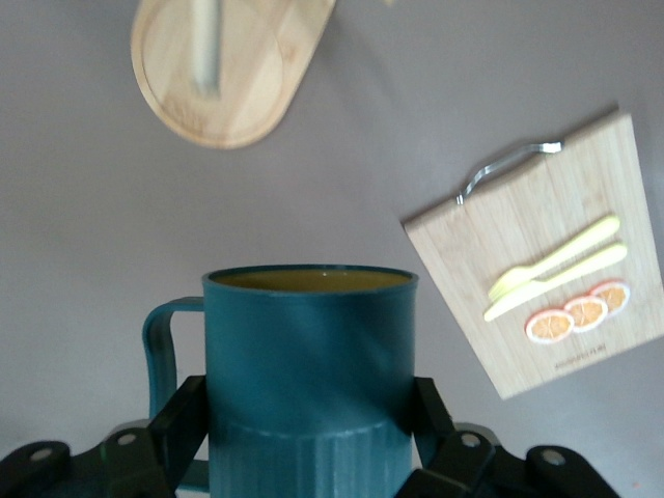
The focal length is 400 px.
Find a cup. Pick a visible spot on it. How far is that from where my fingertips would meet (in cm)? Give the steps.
Where the fingertips would meet: pixel (309, 405), depth ≈ 16.4 cm
Cup: pixel (309, 357), depth ≈ 11.5 cm
Forward = object depth − fingertip depth = 11.5 − 16.4 = -4.9 cm
Right of the fingertips ≈ 0.3 cm
Down from the fingertips ≈ -3.3 cm
Distance = √(forward² + right² + down²) = √((-4.9)² + 0.3² + (-3.3)²) = 5.9 cm
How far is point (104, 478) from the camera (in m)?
0.10
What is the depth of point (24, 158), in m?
0.39
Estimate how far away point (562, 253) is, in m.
0.45
